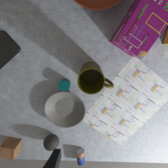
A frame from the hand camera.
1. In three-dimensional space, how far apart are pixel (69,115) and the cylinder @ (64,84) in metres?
It's about 0.127 m.
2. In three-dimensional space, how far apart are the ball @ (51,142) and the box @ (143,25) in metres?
It's about 0.454 m.
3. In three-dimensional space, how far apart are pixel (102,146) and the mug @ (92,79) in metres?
It's about 0.296 m.
